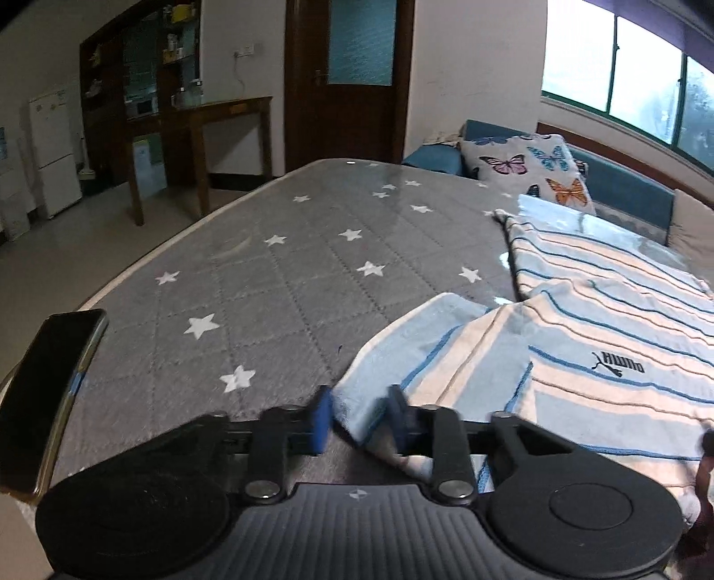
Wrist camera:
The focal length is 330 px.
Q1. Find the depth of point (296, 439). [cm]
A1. approx. 9 centimeters

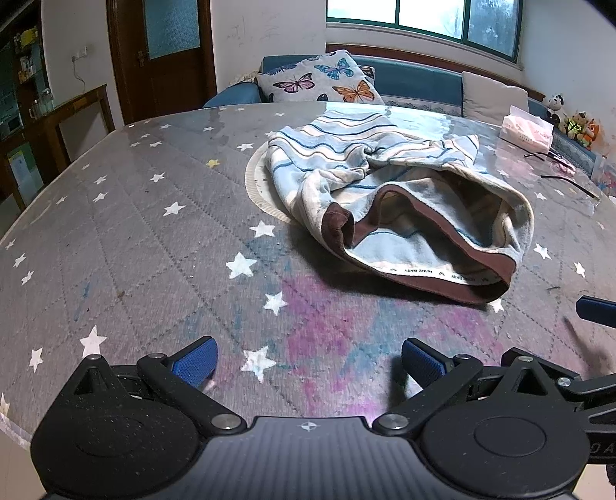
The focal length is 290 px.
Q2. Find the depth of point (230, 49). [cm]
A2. approx. 149 centimeters

